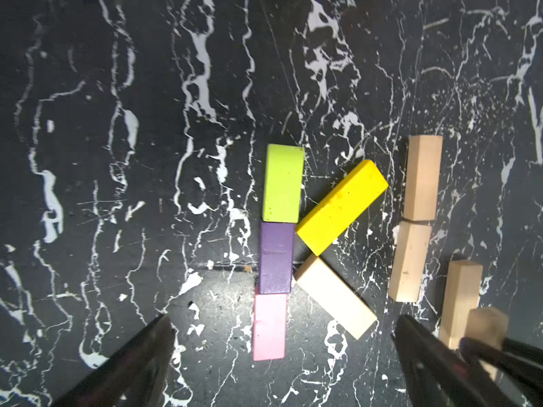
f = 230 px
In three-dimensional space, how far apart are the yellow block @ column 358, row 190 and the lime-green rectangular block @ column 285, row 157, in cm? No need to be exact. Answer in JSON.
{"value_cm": 7}
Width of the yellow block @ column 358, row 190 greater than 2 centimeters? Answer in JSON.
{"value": true}
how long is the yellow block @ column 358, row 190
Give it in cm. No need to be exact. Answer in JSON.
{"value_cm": 9}
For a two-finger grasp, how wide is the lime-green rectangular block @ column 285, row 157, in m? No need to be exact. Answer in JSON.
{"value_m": 0.03}
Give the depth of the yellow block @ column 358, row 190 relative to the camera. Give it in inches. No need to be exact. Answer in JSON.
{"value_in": 8}
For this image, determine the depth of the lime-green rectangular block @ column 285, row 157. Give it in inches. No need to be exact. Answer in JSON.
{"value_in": 7}
